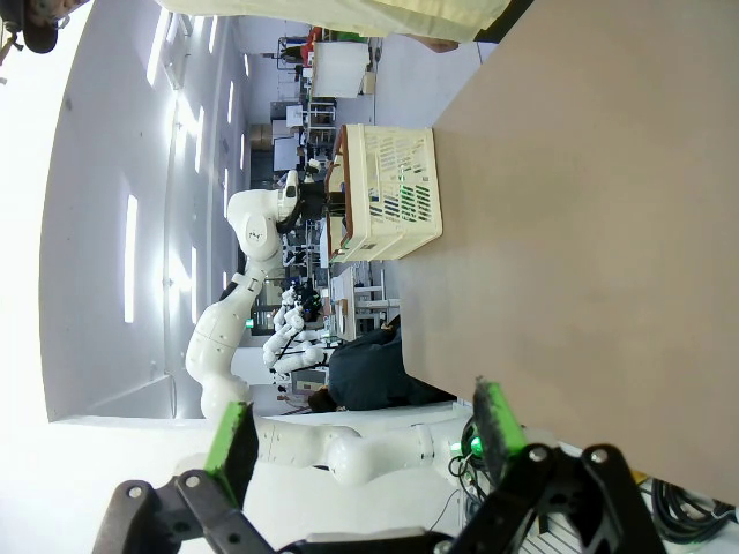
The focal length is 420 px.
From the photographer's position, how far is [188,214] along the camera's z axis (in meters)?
4.220

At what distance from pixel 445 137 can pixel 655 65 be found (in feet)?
1.822

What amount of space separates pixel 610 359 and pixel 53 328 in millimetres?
2564

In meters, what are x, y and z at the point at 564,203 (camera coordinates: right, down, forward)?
(0.241, -0.101, 0.475)

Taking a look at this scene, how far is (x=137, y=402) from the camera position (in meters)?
2.864

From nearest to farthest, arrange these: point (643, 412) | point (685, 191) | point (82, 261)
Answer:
point (685, 191), point (643, 412), point (82, 261)

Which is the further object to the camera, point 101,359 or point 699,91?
point 101,359

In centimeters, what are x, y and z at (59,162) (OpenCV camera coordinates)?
(-186.5, -73.4, 193.0)

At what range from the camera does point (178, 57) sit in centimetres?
366.6

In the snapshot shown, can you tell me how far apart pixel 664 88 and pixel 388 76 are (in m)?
4.369

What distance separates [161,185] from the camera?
11.611ft

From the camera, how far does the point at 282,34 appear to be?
505.1 cm

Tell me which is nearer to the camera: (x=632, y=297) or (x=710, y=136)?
(x=710, y=136)

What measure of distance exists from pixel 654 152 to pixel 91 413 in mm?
2979

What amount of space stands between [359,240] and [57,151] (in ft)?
7.229

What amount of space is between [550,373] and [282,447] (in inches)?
25.94

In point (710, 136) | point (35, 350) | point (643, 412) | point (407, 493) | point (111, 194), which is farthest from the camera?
point (111, 194)

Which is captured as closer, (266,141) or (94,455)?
(94,455)

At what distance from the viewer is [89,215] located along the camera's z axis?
7.598 feet

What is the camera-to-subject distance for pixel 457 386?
827 millimetres

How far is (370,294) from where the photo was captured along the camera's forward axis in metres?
4.224

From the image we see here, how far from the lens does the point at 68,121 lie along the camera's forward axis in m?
1.963

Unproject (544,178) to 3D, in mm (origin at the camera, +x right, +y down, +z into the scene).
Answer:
(232, -142, 511)
